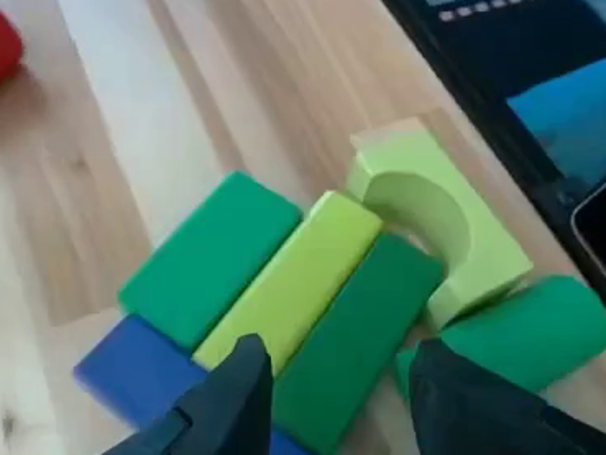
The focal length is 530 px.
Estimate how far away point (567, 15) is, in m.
1.55
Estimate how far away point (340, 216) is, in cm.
17.9
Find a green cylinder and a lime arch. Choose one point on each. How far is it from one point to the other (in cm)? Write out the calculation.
Green cylinder: pixel (523, 334), depth ≈ 15.4 cm
Lime arch: pixel (449, 219), depth ≈ 17.2 cm
Gap in the image plane ≈ 3.9 cm
Depth gap = 17.2 − 15.4 = 1.8 cm
Total distance = √(gap in the image plane² + depth gap²) = √(3.9² + 1.8²) = 4.3 cm
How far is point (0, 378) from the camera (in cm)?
15.9
